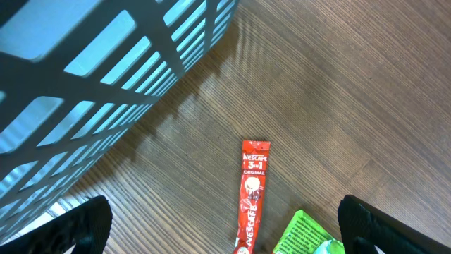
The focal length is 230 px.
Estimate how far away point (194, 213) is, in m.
0.29
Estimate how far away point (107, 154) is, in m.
0.28
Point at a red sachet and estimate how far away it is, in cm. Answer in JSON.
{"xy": [256, 148], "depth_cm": 28.5}
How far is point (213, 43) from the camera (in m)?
0.26
